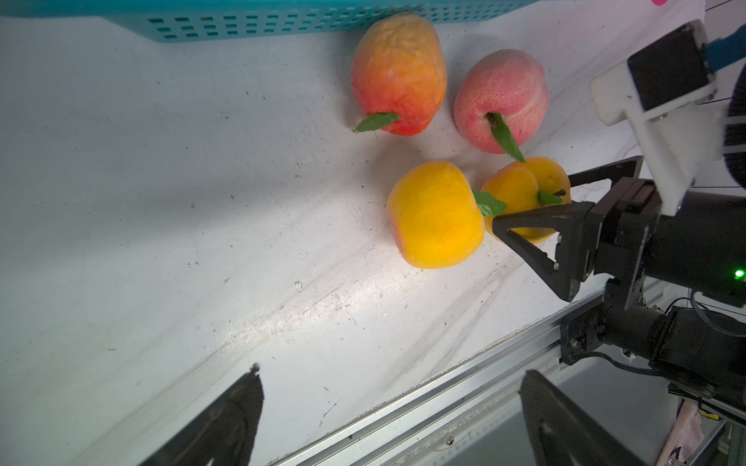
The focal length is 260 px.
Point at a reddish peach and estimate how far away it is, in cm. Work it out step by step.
Position in the image: (503, 86)
Opposite edges: (463, 82), (542, 119)
Span in the image = sqrt((542 - 463)^2 + (119 - 82)^2) = 87 px
Real span ≈ 6.7 cm
Depth = focal length * real span / span in the image = 260 * 6.7 / 87 = 20.0 cm
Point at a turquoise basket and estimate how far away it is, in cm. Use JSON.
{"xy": [338, 18], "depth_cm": 16.7}
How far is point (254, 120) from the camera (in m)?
0.182
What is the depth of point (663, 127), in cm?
14.4
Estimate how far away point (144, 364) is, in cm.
17.5
